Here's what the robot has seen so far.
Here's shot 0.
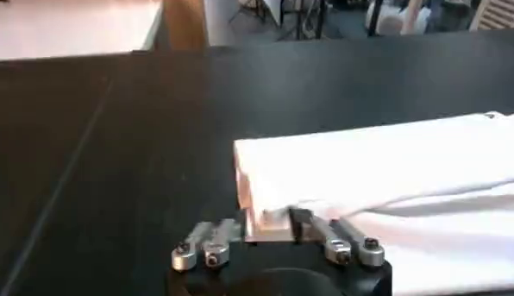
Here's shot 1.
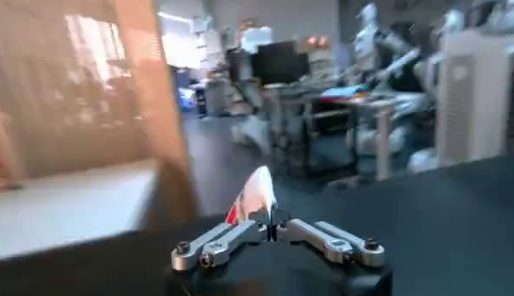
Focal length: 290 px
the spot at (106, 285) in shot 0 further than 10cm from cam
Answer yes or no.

yes

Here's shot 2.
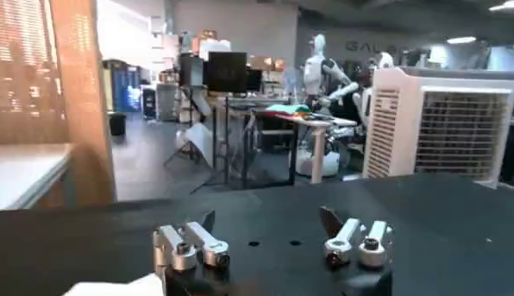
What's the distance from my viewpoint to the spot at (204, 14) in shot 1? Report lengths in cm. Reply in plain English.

Looks like 710.9cm.

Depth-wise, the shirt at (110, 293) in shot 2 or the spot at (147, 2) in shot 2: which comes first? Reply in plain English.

The shirt at (110, 293) in shot 2 is closer.

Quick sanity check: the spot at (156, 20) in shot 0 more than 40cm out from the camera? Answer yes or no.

yes

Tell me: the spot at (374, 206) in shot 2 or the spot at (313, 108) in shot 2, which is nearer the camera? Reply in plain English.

The spot at (374, 206) in shot 2 is the nearer one.

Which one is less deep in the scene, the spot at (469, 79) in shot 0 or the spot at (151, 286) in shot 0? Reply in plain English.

the spot at (151, 286) in shot 0

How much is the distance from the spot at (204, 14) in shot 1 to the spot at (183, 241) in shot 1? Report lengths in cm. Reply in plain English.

I'd say 751.9cm.

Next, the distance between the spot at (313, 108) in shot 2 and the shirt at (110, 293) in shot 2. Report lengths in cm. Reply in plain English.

~297.3cm

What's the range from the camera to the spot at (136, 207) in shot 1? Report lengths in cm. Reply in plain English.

77.7cm, roughly.

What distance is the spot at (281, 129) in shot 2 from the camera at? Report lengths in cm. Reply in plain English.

It's 467.7cm away.

